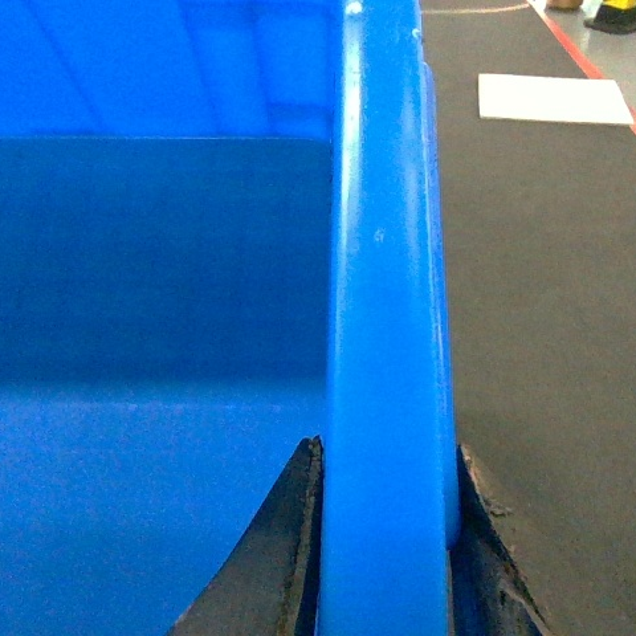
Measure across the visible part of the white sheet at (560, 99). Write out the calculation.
Physical size ≈ 22.8 cm
Endpoints: (479, 95), (626, 103)
Size in pixels = √((626 − 479)² + (103 − 95)²) = 147 px
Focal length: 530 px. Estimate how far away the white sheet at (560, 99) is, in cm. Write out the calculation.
Distance = focal length × physical size ÷ size in pixels = 530 × 22.8 ÷ 147 = 82.2 cm
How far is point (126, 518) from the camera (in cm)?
21.3
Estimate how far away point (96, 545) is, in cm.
21.1
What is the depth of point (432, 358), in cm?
7.5
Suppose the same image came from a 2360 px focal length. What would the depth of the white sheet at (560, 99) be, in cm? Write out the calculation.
Distance = focal length × physical size ÷ size in pixels = 2360 × 22.8 ÷ 147 = 366.0 cm
